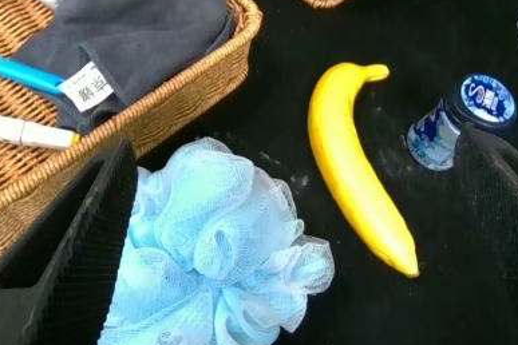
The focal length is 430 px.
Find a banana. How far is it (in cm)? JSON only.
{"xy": [368, 209], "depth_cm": 31.8}
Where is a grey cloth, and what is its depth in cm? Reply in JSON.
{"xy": [142, 18], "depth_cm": 32.2}
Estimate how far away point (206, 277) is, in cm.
21.9
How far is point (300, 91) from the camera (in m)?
0.38
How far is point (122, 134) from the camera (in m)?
0.28
